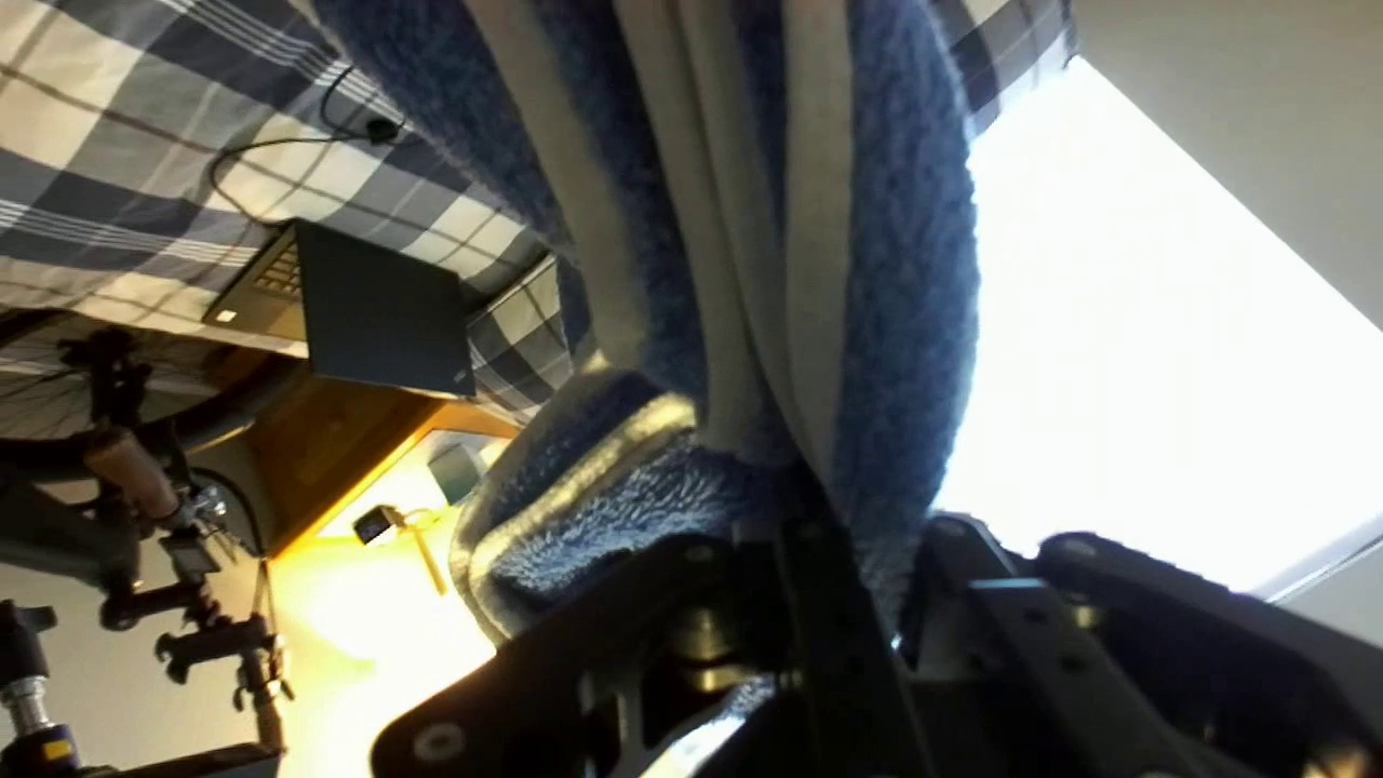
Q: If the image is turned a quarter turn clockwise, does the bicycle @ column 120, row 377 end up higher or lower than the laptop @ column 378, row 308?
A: Higher
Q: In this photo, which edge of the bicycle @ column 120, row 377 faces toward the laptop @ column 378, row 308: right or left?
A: Right
